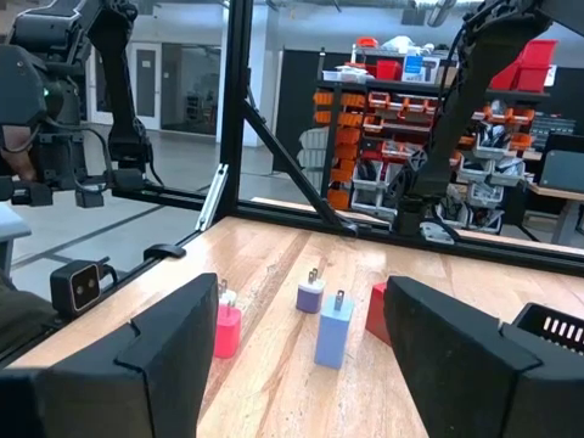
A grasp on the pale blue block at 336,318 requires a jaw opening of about 2.7 cm.
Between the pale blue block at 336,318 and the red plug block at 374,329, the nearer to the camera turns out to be the pale blue block.
